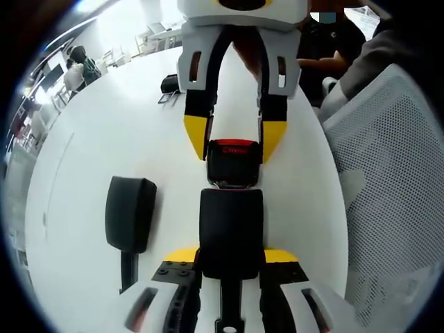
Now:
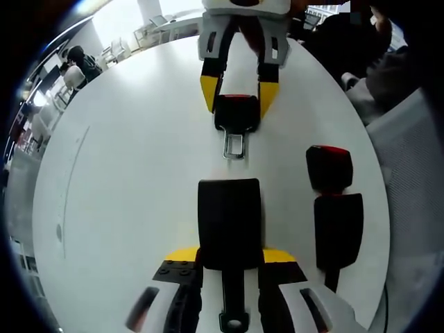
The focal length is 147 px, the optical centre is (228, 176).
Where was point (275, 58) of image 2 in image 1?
moved
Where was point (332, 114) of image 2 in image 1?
hidden
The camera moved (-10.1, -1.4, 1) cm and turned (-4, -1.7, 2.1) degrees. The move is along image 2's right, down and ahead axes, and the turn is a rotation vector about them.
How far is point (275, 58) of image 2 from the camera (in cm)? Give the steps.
Match in image 1: it moved, so can't triangulate
Estimated depth: about 11.1 cm
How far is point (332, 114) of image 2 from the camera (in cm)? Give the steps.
Match in image 1: hidden, so can't triangulate
Estimated depth: about 17.3 cm
